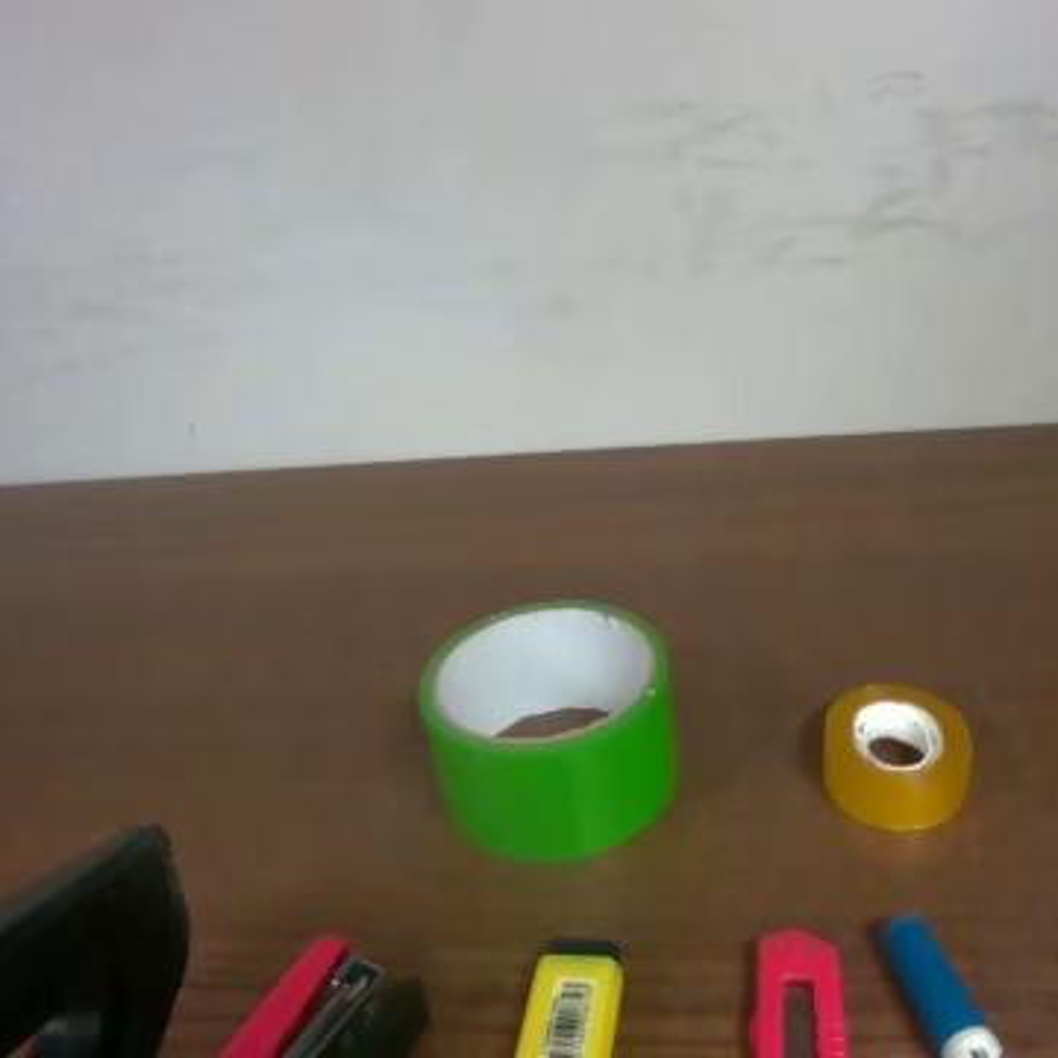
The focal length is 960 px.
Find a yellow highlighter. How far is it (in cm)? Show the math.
Pixel: (574, 985)
Opposite edges: (530, 999), (618, 999)
Apparent span = 618 - 530 = 88 px
True span: about 2.5 cm
Depth = focal length * true span / apparent span = 960 * 2.5 / 88 = 27.3 cm
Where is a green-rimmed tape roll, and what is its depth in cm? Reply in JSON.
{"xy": [553, 794], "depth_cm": 31.4}
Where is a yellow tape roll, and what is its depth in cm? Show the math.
Pixel: (906, 794)
Opposite edges: (827, 754), (968, 762)
Apparent span = sqrt((968 - 827)^2 + (762 - 754)^2) = 141 px
True span: about 4.8 cm
Depth = focal length * true span / apparent span = 960 * 4.8 / 141 = 32.7 cm
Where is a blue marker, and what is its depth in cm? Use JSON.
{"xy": [927, 980], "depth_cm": 26.4}
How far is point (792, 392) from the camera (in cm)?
61.4
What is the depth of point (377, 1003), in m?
0.268
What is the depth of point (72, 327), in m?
0.614
